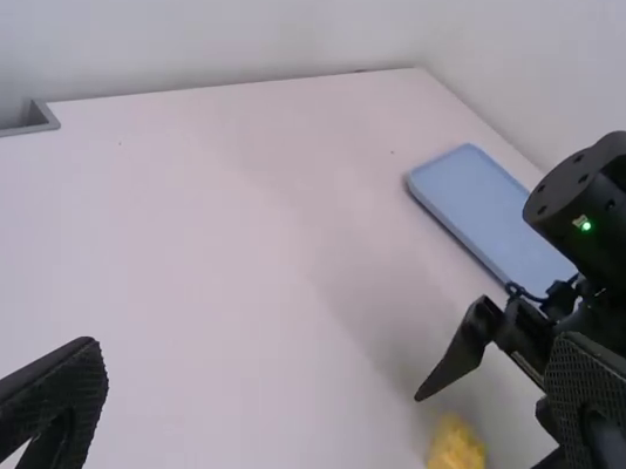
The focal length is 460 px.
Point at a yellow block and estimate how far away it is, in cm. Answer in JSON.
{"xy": [456, 446], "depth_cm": 31.7}
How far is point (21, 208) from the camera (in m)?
0.298
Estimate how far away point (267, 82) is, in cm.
58.7
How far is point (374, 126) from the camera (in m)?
0.655
